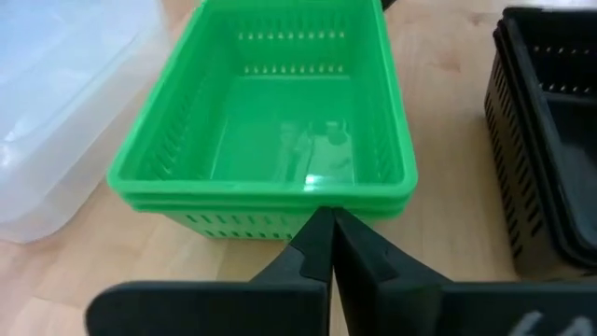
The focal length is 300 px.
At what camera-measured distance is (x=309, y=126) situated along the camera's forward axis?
8.62 inches

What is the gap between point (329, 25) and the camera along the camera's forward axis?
216 mm

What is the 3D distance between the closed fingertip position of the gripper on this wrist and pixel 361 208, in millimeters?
13

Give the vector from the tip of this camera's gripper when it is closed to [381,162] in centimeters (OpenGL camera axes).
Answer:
(2.8, 2.3, -3.2)

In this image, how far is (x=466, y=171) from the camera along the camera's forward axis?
19.4 cm

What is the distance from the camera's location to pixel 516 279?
5.95 inches

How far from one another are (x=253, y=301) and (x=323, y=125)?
0.191 metres

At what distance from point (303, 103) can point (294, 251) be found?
17.8 centimetres

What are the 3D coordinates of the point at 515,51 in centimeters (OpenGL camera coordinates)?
(12.3, 6.8, -17.1)

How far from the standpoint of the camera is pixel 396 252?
69 millimetres

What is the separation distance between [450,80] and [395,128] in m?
0.159

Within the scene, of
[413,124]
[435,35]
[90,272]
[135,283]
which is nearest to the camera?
[135,283]

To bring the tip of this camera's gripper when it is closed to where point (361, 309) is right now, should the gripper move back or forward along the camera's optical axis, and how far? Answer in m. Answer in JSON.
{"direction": "back", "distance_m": 0.043}

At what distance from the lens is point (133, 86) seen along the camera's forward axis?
21.7cm

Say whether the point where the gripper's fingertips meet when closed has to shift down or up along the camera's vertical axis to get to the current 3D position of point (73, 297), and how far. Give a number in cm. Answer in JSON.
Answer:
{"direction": "down", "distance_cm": 4.9}

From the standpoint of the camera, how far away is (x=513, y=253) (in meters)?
0.156

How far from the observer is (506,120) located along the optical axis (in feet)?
0.571

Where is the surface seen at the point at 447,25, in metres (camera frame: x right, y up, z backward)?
(0.146, 0.144, -0.298)

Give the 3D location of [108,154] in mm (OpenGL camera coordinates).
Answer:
(-133, 11, -207)

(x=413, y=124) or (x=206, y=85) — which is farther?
(x=413, y=124)

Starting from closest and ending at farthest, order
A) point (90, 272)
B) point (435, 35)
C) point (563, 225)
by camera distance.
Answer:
point (563, 225) → point (90, 272) → point (435, 35)

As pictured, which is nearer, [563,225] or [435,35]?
[563,225]

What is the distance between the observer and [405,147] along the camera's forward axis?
0.385 ft

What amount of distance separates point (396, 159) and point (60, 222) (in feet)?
0.659

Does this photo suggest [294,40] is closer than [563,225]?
No

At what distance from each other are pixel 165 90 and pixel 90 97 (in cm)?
6.3

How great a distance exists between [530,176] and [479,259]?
5.0 centimetres
